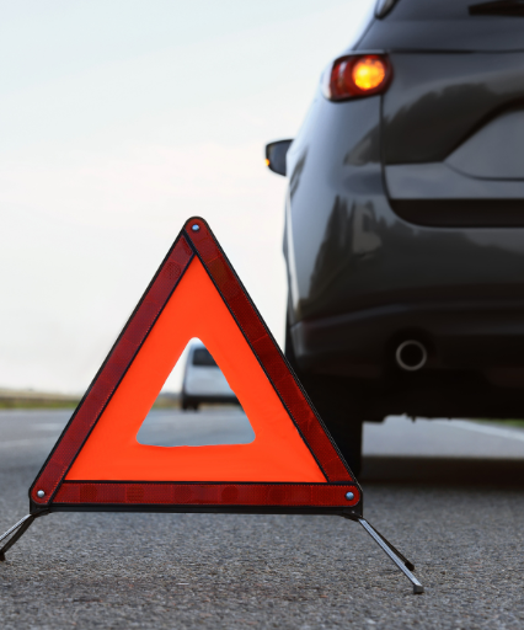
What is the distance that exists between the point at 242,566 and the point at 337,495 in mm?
442

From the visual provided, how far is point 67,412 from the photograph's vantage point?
76.8ft

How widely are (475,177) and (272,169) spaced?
161 centimetres

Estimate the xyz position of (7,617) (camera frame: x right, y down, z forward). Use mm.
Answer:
(-570, 678, 2189)

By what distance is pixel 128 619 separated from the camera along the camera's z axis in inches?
85.4

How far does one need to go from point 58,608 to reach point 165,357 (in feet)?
2.45

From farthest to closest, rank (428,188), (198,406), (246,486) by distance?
1. (198,406)
2. (428,188)
3. (246,486)

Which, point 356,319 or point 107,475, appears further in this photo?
point 356,319

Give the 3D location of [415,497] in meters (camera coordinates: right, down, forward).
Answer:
(0.71, 0.85, 4.58)

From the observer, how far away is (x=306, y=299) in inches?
156

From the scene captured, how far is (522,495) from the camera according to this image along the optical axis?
15.5 feet

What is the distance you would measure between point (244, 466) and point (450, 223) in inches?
55.6

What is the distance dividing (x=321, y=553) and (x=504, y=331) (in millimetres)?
1109

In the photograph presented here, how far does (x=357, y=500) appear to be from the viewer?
8.40 feet

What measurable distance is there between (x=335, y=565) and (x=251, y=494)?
1.53 ft

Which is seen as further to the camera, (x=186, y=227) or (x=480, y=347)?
(x=480, y=347)

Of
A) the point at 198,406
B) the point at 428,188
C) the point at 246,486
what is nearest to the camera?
the point at 246,486

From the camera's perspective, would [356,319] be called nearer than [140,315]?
No

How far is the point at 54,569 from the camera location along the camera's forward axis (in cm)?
276

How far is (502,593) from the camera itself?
8.22 feet

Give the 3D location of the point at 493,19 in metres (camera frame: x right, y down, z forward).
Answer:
(0.87, -1.11, 3.72)

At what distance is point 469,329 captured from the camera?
3614 mm

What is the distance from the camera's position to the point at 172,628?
2.10m
